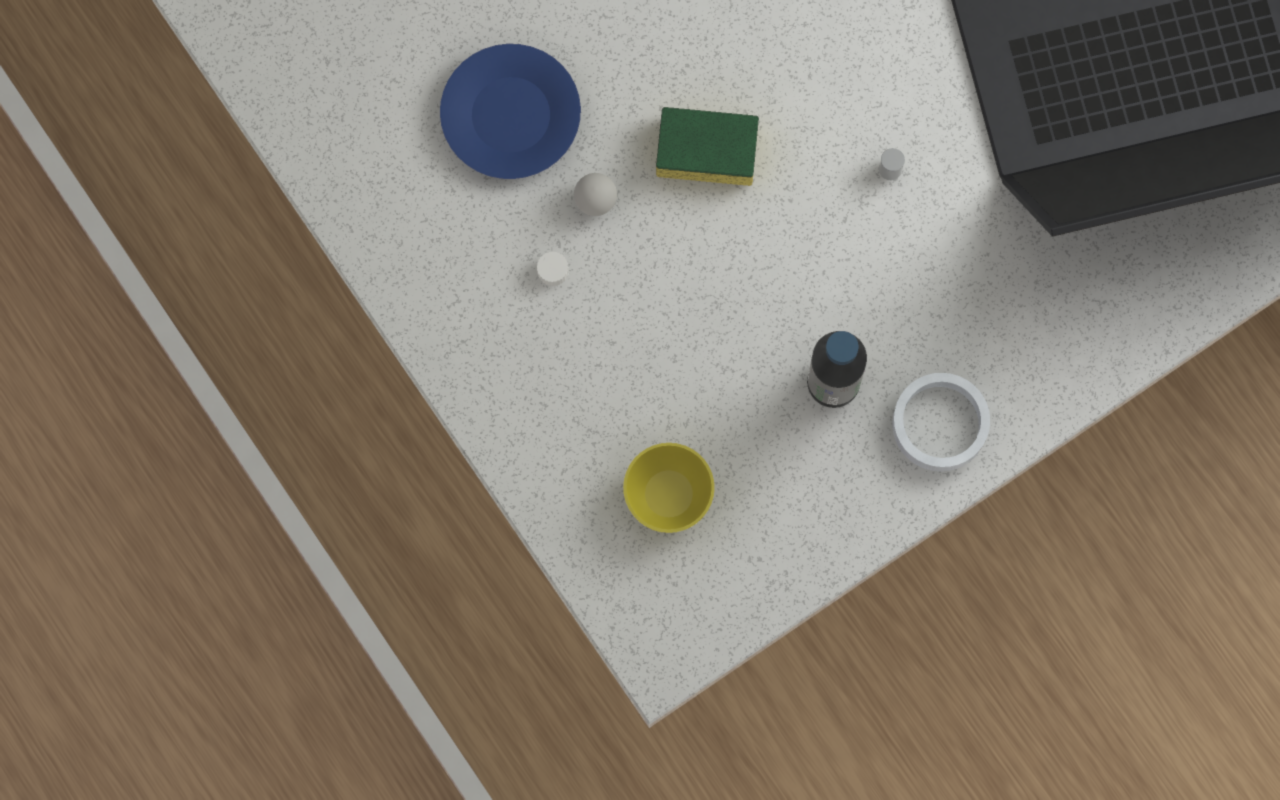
**Question:** Looking at this photo, what's the depth of the laptop located at (1125, 102) (metres)? Answer in JSON.
**Answer:** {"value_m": 3.29}

**Question:** Looking at this photo, what's the depth of the plate located at (510, 111) (metres)? Answer in JSON.
**Answer:** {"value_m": 3.30}

**Question:** Looking at this photo, what's the depth of the bottle located at (836, 369) (metres)? Answer in JSON.
**Answer:** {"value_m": 3.11}

**Question:** Looking at this photo, what's the depth of the spot at pixel (537, 448) (metres)? Answer in JSON.
**Answer:** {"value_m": 3.23}

**Question:** Looking at this photo, what's the depth of the spot at pixel (456, 118) (metres)? Answer in JSON.
**Answer:** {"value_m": 3.29}

**Question:** Looking at this photo, what's the depth of the spot at pixel (550, 157) (metres)? Answer in JSON.
**Answer:** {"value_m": 3.28}

